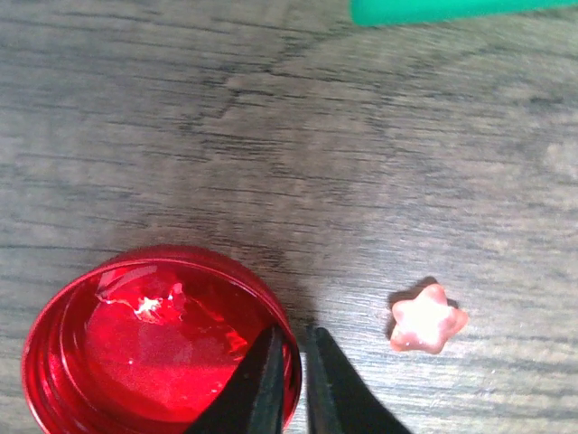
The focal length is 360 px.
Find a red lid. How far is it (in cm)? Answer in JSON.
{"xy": [135, 347], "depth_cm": 9.1}
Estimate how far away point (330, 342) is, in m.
0.08
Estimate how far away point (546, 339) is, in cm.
10.5
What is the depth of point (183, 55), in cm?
7.6
